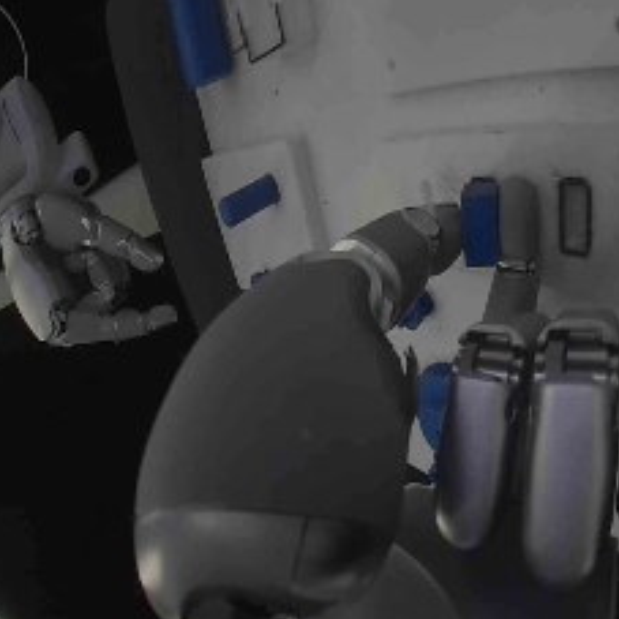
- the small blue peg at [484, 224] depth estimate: 11.7 centimetres.
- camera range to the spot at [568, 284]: 11.3 centimetres.
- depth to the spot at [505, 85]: 10.9 centimetres.
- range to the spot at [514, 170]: 11.3 centimetres.
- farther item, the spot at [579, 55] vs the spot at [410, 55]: The spot at [410, 55].
